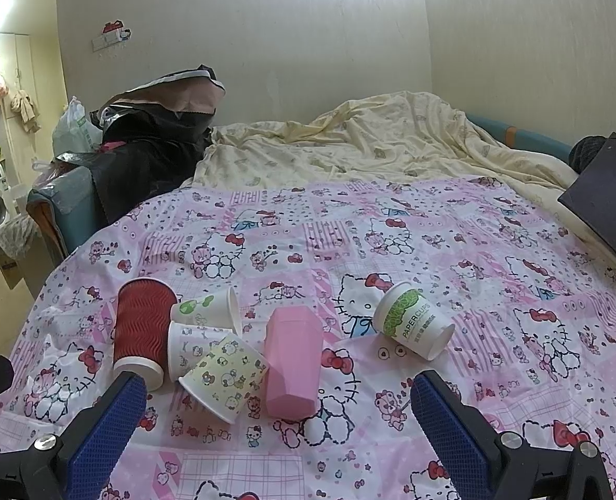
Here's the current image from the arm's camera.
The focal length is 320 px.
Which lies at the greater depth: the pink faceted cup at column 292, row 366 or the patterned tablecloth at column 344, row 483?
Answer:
That would be the pink faceted cup.
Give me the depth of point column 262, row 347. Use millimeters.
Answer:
376 mm or so.
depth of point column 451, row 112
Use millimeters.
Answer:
Estimated at 1300 mm.
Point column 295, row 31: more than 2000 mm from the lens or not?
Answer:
no
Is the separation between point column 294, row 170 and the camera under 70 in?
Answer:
yes
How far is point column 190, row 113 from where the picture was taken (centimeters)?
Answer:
The camera is 110.2 cm from point column 190, row 113.
